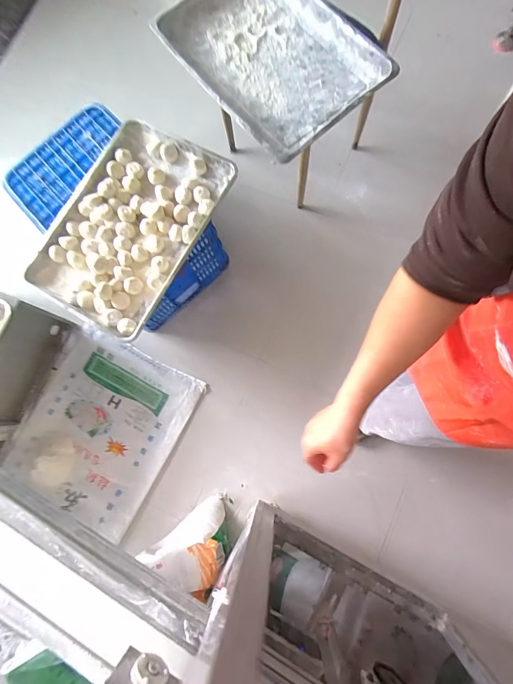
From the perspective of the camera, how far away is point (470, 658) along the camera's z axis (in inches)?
31.45

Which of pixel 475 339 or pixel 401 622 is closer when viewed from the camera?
pixel 475 339

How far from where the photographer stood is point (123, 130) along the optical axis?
1.047 metres

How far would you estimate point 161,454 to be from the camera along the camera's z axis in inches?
48.35

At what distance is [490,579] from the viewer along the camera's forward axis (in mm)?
1130

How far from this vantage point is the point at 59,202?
1098mm

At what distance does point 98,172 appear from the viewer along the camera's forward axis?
43.34 inches

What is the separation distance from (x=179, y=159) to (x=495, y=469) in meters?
1.375

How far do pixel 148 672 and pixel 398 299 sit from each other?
704 millimetres

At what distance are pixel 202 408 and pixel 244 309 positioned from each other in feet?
1.290

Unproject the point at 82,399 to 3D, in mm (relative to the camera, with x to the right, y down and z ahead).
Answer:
(-621, 205, 1288)

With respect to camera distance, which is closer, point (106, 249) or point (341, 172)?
point (106, 249)

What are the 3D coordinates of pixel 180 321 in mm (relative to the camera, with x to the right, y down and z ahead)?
(-276, -74, 1307)

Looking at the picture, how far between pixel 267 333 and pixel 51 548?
2.938ft

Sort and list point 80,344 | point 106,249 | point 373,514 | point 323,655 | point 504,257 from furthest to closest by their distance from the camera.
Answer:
point 80,344 → point 373,514 → point 106,249 → point 323,655 → point 504,257

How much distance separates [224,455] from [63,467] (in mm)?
545

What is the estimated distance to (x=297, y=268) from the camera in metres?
1.360

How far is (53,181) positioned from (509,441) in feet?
4.386

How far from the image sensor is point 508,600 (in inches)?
43.57

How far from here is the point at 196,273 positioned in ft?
4.030

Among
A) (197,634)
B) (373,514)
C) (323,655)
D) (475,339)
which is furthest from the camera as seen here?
(373,514)

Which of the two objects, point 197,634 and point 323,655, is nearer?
point 197,634

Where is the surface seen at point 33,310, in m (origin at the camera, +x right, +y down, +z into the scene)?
(-0.692, -0.097, 1.121)
